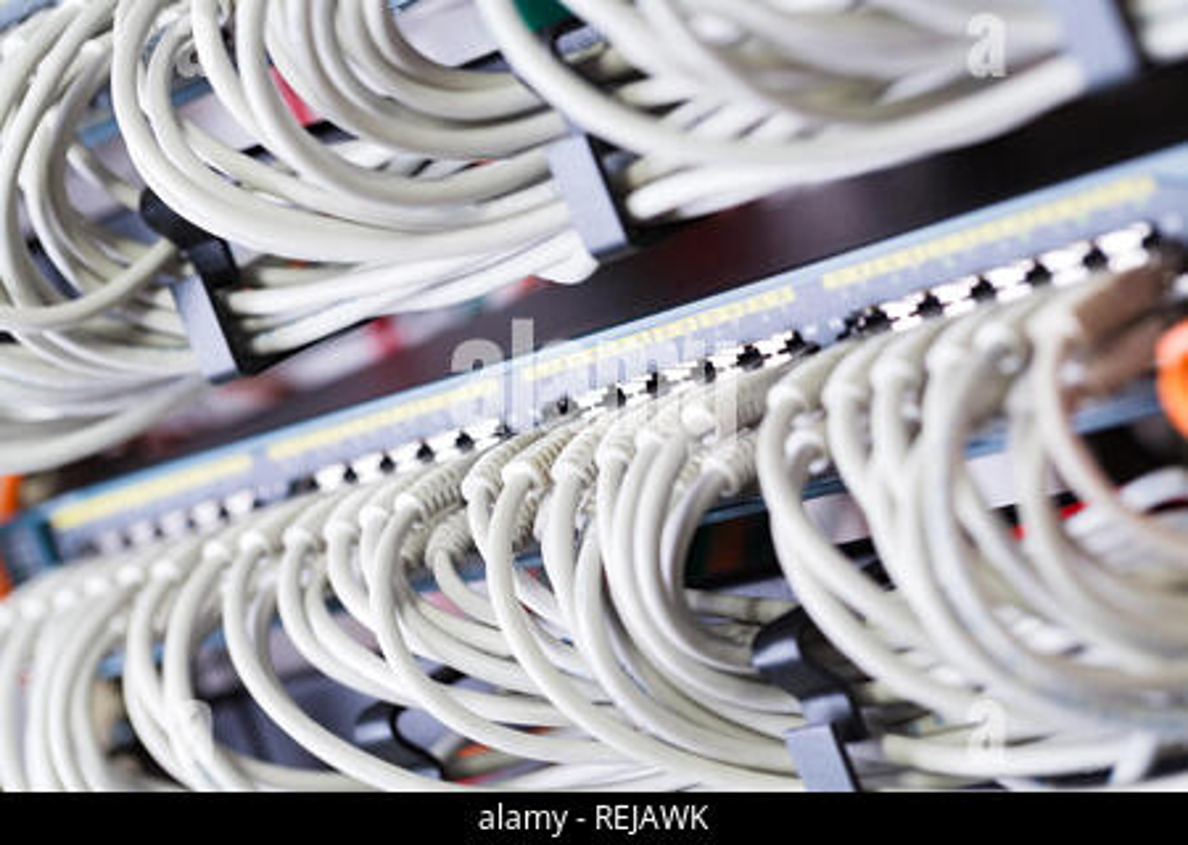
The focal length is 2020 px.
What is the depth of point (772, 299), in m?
0.434
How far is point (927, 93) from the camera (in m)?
0.375
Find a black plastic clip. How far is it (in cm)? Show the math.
Pixel: (204, 294)
Edges: (151, 191), (238, 376)
Span in the image = sqrt((238 - 151)^2 + (376 - 191)^2) = 204 px
Real span: about 4.6 cm
Depth = focal length * real span / span in the image = 2020 * 4.6 / 204 = 45.5 cm
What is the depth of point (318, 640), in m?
0.445
